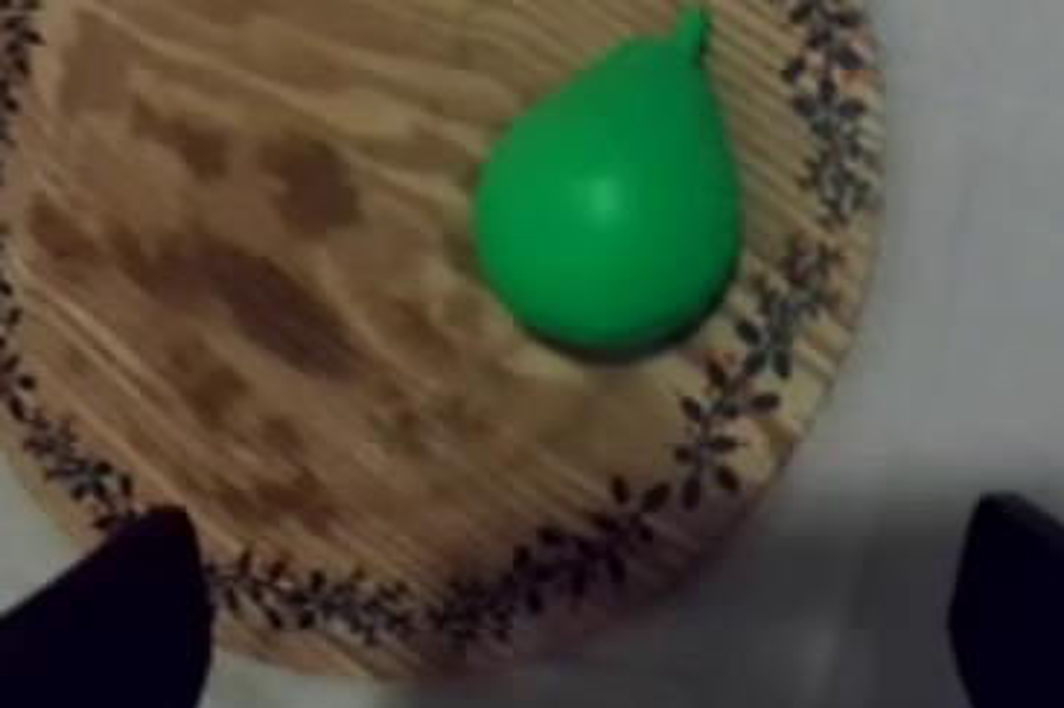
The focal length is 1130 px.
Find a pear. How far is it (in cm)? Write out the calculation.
Position in the image: (604, 222)
Opposite edges: (581, 71), (634, 357)
Size in pixels = √((634 − 581)² + (357 − 71)²) = 291 px
Real size ≈ 7.7 cm
Distance = focal length × real size ÷ size in pixels = 1130 × 7.7 ÷ 291 = 29.9 cm
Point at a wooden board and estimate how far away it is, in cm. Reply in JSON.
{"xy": [255, 135], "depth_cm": 36.7}
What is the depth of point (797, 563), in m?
0.317
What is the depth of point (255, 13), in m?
0.371
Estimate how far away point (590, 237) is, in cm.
27.5
